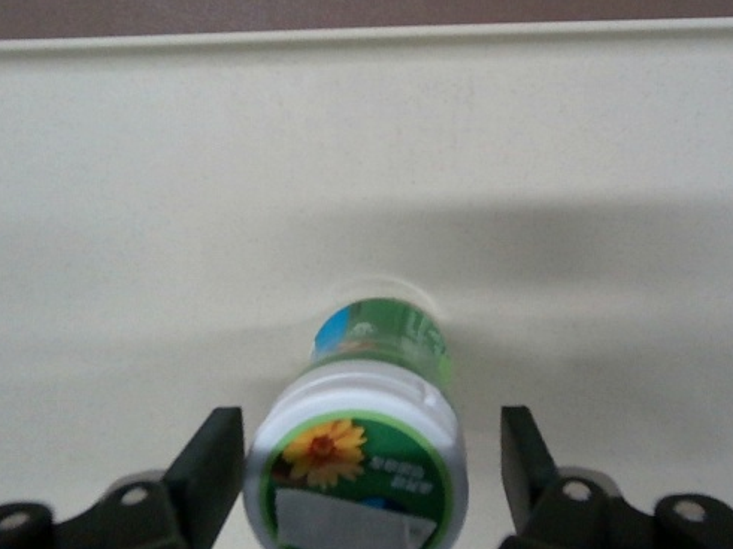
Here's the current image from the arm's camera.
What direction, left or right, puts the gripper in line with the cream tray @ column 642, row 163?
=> Right.
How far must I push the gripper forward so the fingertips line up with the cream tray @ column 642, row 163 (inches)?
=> 2.4 inches.
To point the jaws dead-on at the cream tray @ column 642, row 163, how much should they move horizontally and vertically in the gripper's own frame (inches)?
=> Right: 3.7 inches, then up: 2.7 inches.
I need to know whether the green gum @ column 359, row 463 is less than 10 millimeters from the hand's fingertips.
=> No.
